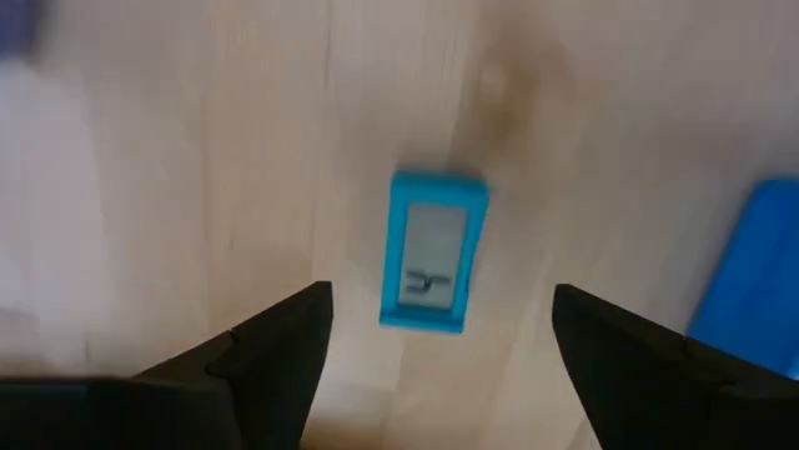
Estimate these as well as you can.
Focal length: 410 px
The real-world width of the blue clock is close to 34 mm.
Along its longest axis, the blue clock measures 65 mm.
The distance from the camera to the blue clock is 149 mm.
